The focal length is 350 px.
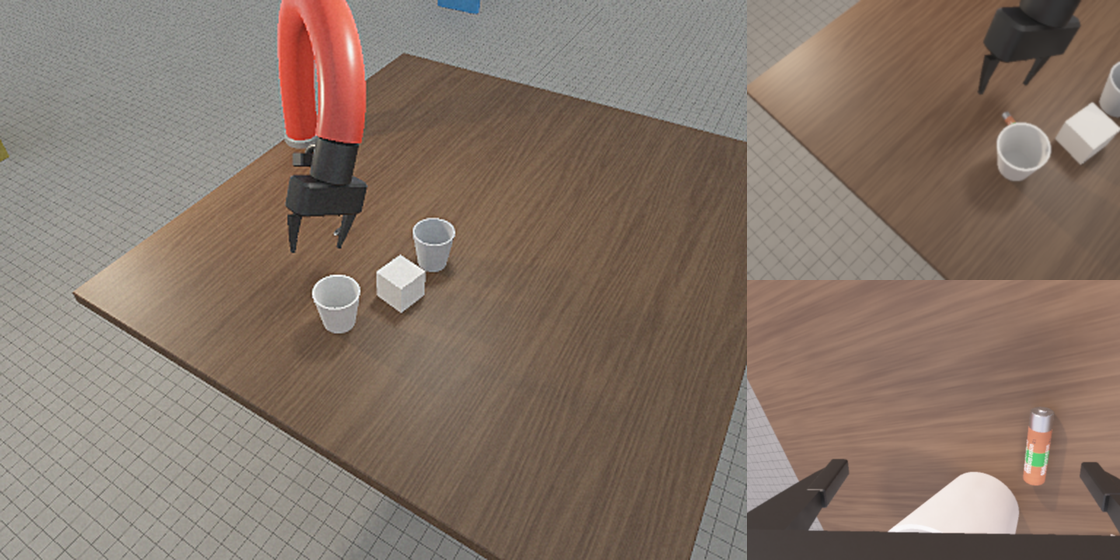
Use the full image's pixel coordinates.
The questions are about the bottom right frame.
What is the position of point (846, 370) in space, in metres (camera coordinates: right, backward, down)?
(-0.069, -0.282, -0.039)

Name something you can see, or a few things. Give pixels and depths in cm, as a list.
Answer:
- cup (966,508): 21.2 cm
- battery (1037,445): 20.8 cm

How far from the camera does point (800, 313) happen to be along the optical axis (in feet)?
0.921

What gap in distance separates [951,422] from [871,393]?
7.1 cm

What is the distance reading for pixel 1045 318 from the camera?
0.622 feet

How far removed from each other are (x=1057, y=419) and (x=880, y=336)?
0.135 meters

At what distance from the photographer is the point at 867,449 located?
30.8 centimetres

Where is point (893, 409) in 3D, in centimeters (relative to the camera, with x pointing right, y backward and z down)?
(-3.1, -27.4, -0.8)

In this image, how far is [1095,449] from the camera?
8.10 inches

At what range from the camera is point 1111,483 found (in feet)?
0.397

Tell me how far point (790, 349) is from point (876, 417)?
0.318 ft

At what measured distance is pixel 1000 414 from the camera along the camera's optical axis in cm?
22.9

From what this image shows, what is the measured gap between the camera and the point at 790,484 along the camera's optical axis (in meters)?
1.818

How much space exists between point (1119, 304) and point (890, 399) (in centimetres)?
16.7

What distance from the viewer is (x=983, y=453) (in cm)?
24.9
